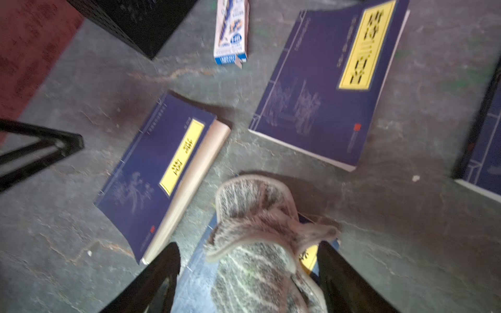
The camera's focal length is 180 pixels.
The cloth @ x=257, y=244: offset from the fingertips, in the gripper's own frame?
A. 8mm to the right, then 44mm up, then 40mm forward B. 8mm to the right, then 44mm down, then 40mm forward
B

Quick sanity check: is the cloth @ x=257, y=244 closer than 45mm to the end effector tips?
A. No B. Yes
A

